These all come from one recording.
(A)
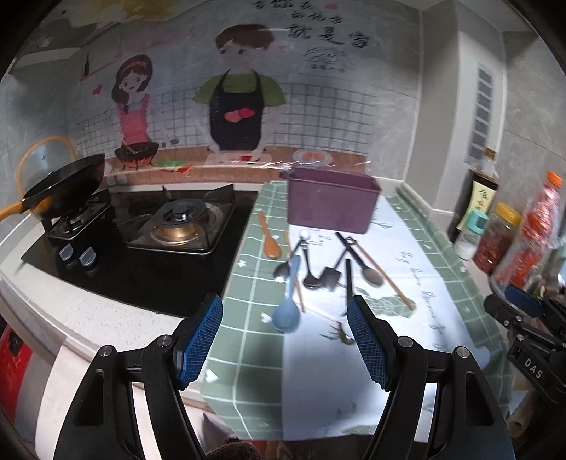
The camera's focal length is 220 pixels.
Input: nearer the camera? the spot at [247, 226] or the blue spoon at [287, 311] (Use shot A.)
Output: blue spoon at [287, 311]
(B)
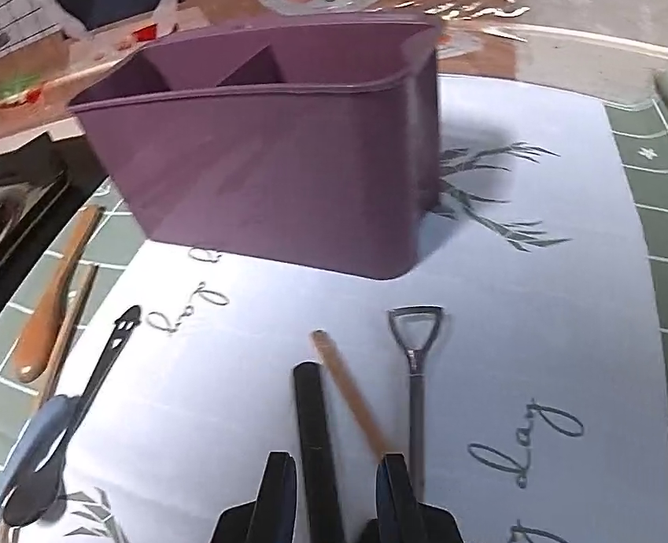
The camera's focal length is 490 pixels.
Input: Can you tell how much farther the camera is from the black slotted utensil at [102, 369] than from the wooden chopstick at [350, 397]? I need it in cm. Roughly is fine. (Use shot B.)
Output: 3
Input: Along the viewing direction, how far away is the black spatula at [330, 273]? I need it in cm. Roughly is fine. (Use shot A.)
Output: 34
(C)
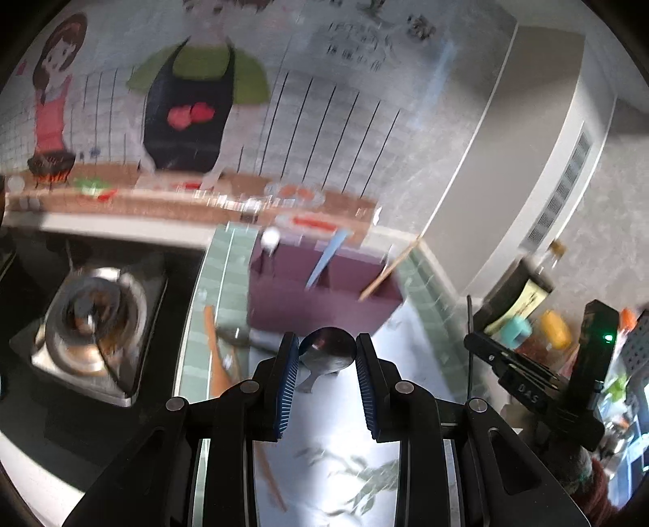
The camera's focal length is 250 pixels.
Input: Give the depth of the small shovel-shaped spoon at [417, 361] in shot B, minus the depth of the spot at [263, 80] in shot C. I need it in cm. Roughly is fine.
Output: -10
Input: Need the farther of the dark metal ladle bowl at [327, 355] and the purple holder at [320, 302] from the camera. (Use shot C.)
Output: purple holder
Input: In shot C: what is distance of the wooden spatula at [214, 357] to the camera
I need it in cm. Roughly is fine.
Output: 27
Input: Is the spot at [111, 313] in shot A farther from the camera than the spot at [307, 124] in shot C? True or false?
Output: false
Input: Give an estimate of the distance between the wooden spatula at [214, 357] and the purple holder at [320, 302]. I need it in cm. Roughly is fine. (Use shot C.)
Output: 15
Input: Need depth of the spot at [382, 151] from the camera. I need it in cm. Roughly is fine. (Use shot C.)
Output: 42
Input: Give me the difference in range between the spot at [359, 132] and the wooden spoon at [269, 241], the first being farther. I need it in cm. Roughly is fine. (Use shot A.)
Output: 16
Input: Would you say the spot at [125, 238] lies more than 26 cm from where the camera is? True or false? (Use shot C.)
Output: true
